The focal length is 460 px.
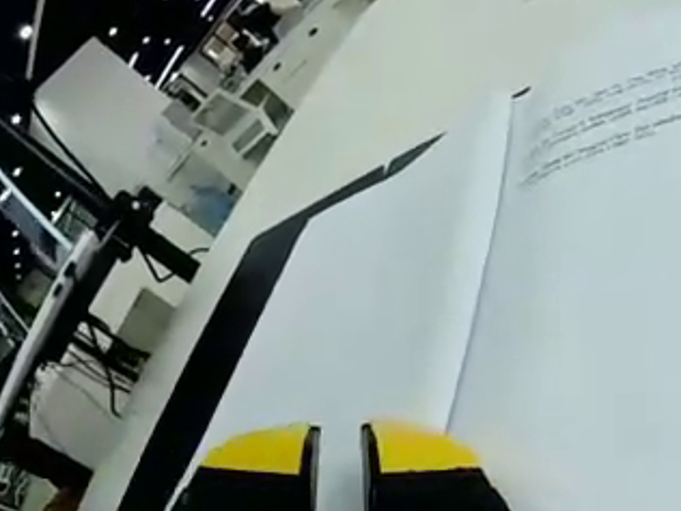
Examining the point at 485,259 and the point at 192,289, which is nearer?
the point at 485,259

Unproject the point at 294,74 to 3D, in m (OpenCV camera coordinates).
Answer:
(-0.277, -1.089, 2.583)

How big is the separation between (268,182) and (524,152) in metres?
0.41

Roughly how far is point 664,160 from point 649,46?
0.07 metres

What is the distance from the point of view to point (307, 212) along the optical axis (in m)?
0.36

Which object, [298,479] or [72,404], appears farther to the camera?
[72,404]

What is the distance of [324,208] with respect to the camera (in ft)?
1.09

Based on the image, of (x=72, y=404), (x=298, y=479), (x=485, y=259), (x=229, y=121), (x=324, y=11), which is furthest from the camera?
(x=229, y=121)

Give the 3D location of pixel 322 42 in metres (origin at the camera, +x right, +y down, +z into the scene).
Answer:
(-0.099, -1.190, 2.348)

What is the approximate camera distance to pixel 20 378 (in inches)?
13.65

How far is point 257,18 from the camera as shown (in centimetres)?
435.1

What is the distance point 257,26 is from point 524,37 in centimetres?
481.4

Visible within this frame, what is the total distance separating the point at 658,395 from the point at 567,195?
78 mm

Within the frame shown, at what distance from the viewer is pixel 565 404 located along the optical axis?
0.317 feet

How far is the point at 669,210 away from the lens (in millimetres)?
100

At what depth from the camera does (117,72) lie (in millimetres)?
4050

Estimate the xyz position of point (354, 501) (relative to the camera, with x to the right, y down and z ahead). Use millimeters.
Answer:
(5, 79, 131)

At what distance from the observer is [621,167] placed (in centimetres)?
12.3

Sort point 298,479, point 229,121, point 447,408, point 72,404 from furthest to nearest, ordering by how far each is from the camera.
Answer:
point 229,121 → point 72,404 → point 447,408 → point 298,479

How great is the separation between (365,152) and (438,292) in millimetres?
201

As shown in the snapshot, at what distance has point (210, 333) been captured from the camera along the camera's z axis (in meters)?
0.36

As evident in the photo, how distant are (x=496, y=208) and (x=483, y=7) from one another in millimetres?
270

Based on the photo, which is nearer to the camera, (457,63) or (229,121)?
(457,63)
